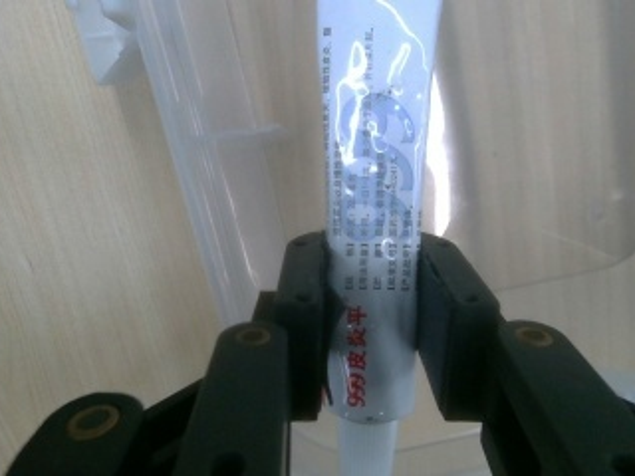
Could you work out the distance between the point at (528, 118) and the white ointment tube near (374, 246)?
Approx. 152 millimeters.

Kindly provide the distance between the point at (207, 332) and the point at (344, 350).
Approx. 148 millimeters.

What's the camera depth reading for the point at (151, 350)?
Approx. 221 millimeters.

The point at (554, 24) — depth?
Approx. 185 millimeters.

In this picture, how far from the camera is the point at (344, 350)?
Approx. 87 millimeters.

From the camera's point of view, which is nearer: the white ointment tube near (374, 246) or the point at (528, 118)?
The white ointment tube near (374, 246).

The point at (507, 248) from the point at (554, 24), distance?
Approx. 103 millimeters.

